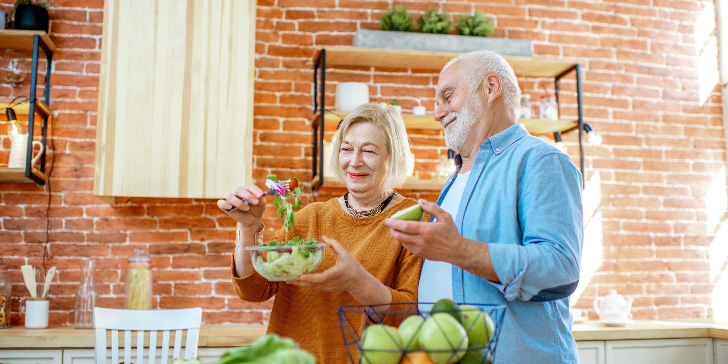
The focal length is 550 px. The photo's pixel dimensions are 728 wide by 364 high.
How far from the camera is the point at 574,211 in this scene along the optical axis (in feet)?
3.77

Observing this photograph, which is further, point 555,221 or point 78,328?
point 78,328

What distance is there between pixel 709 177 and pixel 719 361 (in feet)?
4.01

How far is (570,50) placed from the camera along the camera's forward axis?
11.0 ft

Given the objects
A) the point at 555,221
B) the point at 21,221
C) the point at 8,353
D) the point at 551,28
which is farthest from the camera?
the point at 551,28

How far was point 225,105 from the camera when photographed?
262cm

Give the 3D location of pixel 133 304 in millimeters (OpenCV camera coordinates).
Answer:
(-1089, 579, 2598)

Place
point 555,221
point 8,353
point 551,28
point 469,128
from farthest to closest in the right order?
point 551,28 > point 8,353 > point 469,128 > point 555,221

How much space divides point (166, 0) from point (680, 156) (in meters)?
3.06

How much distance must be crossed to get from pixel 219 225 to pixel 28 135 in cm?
98

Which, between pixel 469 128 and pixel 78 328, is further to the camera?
pixel 78 328

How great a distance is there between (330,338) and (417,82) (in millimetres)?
1997

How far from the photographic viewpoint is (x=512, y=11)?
3.31m

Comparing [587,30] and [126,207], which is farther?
[587,30]

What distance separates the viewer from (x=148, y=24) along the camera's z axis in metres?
2.59

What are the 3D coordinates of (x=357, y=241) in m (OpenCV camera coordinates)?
(-0.02, 0.17, 1.61)

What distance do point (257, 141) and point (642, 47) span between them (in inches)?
95.7

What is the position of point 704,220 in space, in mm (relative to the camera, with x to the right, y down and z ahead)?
(2069, 234, 3340)

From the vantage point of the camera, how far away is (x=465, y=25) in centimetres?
307

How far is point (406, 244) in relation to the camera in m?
1.01

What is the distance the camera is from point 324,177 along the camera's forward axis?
2799 millimetres

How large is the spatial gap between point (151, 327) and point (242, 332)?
703 millimetres

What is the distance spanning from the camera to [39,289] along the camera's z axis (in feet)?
8.86
